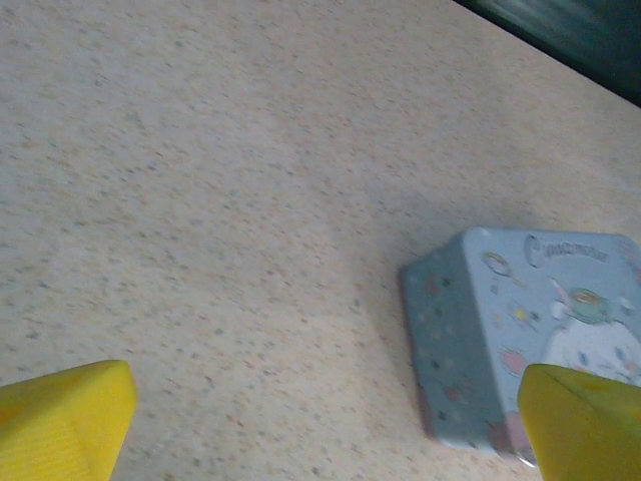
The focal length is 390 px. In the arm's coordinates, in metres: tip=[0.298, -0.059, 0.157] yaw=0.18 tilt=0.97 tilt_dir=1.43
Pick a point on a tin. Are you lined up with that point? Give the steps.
Tin: at (520, 340)
Where the gripper would land if lowered vertically: (218, 400)
Offset right in the picture ≈ 0.148 m
Offset up in the picture ≈ 0.032 m
Picture right, in the arm's axes = (cos(yaw), sin(yaw)) = (cos(0.18), sin(0.18)) = (0.984, 0.179)
Picture up, in the arm's axes = (-sin(yaw), cos(yaw)) = (-0.179, 0.984)
Move = offset right * picture right + offset up * picture up = 0.148 * (0.984, 0.179) + 0.032 * (-0.179, 0.984) = (0.140, 0.058) m
Goal = tip + move = (0.298, -0.059) + (0.140, 0.058) = (0.438, -0.001) m
Length of the move = sqrt(0.140^2 + 0.058^2) = 0.152 m
Lined up (within 0.02 m)? 0.152 >= 0.02, so no
